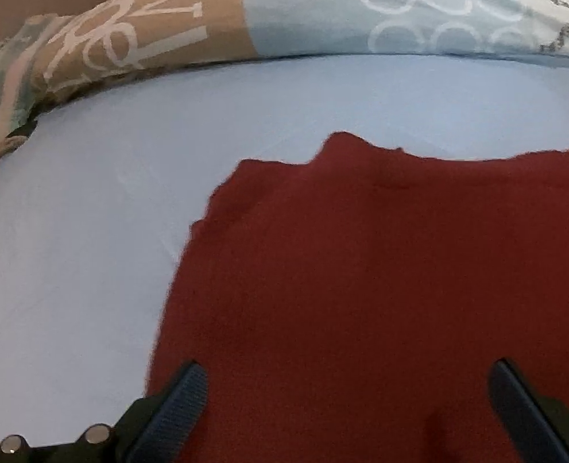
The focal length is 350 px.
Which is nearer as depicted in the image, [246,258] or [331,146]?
[246,258]

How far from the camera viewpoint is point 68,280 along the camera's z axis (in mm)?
278

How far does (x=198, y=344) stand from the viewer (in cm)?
16.4

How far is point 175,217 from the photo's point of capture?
1.004 feet

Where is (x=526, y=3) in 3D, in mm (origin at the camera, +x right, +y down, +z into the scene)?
(409, -434, 431)

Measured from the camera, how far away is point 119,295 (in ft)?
0.832

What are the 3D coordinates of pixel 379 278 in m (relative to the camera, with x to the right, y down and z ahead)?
(0.048, 0.024, 0.174)

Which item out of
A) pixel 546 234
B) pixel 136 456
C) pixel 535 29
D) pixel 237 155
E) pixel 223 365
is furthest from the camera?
pixel 535 29

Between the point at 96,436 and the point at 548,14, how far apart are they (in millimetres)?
760

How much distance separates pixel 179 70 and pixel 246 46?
15.5cm

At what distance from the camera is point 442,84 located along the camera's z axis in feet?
1.362

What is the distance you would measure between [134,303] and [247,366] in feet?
0.442

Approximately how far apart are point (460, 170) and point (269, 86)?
0.324 meters

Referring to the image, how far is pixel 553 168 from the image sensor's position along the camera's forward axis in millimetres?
236

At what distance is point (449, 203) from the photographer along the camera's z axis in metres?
0.209

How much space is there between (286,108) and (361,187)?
23.1cm

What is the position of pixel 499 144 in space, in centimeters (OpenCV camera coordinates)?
(21.5, -9.4, 30.7)

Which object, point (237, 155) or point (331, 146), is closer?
point (331, 146)

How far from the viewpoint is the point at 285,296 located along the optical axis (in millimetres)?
175

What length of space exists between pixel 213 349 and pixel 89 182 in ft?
1.092

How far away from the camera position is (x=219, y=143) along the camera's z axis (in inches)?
15.10

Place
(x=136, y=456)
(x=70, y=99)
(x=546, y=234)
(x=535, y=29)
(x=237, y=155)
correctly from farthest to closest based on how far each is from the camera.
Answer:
(x=70, y=99) > (x=535, y=29) > (x=237, y=155) > (x=546, y=234) > (x=136, y=456)

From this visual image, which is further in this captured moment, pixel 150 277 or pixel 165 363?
pixel 150 277
